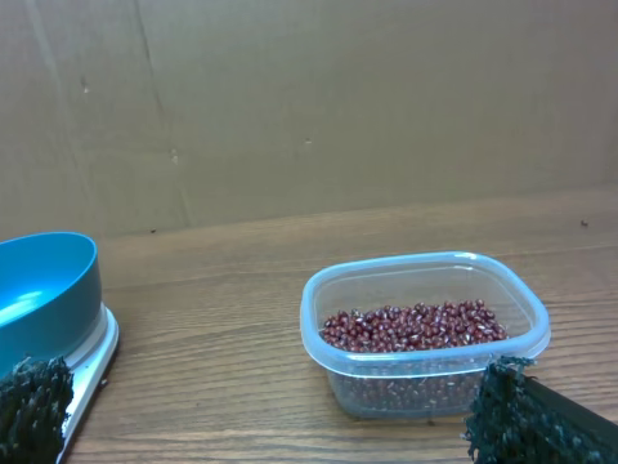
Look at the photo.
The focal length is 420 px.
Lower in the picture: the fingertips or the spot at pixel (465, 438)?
The spot at pixel (465, 438).
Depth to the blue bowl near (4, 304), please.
40.9 centimeters.
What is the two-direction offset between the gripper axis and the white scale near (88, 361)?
Left by 16.4 centimeters, down by 18.1 centimeters.
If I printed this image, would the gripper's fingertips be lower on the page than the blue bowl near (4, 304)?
Yes.
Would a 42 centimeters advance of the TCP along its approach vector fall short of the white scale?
No.
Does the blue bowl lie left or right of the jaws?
Left.
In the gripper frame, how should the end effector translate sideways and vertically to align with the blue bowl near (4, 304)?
Left by 27.1 centimeters, down by 16.6 centimeters.
